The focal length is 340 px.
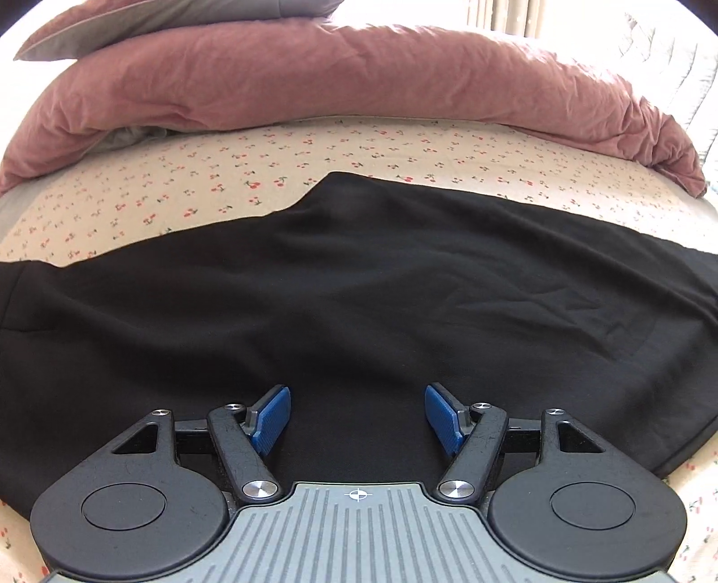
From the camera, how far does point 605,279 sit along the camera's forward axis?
22.1cm

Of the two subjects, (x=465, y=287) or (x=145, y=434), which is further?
(x=465, y=287)

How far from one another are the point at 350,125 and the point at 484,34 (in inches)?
11.87

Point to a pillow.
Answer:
(147, 22)

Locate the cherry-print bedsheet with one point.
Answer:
(268, 170)

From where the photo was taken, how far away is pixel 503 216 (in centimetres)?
25.4

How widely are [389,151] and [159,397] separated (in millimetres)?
351

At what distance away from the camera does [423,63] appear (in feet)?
1.254

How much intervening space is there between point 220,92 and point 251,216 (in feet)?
0.911

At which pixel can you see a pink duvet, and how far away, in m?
[340, 75], 0.372 m

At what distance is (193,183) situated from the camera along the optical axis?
0.308m

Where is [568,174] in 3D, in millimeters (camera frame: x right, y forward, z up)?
(308, 395, 200)

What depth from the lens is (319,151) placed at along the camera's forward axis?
0.362 m

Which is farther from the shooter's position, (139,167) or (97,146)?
(97,146)

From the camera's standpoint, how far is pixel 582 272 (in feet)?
0.734

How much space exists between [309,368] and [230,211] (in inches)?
7.34

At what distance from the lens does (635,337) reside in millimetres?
185

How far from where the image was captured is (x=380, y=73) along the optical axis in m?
0.380

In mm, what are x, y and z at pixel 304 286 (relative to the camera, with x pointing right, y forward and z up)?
(-34, 199, 14)

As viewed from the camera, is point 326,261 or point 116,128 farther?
point 116,128
